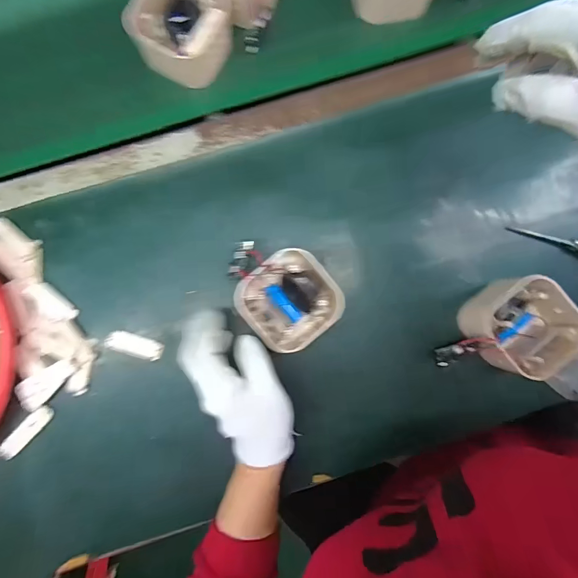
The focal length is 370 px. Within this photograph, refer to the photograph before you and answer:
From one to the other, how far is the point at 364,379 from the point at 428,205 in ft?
0.699

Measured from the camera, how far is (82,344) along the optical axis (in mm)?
407

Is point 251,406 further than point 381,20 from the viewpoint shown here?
No

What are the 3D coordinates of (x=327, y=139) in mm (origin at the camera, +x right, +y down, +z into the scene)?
(44, -174, 425)

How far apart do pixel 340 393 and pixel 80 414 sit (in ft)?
0.967

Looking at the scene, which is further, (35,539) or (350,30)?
(350,30)

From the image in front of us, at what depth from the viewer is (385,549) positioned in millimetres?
254

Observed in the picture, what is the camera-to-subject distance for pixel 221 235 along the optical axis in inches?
16.39

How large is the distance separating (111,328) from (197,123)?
26.0 cm

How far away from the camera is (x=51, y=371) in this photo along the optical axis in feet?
1.297

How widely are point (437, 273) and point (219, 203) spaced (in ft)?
0.860

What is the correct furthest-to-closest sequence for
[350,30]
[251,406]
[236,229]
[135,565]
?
[135,565], [350,30], [236,229], [251,406]

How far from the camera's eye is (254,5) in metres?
0.396

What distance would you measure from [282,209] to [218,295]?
126 mm

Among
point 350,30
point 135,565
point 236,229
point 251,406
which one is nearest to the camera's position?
point 251,406

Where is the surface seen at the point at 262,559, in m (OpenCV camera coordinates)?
(-0.025, 0.250, 0.354)

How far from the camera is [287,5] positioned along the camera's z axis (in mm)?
655

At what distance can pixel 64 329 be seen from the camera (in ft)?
1.336

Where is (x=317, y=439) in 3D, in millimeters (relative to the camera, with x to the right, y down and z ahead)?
(31, 168, 423)

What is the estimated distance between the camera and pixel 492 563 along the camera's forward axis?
0.208 meters

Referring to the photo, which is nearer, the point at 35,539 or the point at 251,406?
the point at 251,406

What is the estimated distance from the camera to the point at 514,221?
0.447 m

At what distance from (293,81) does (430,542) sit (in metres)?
0.740
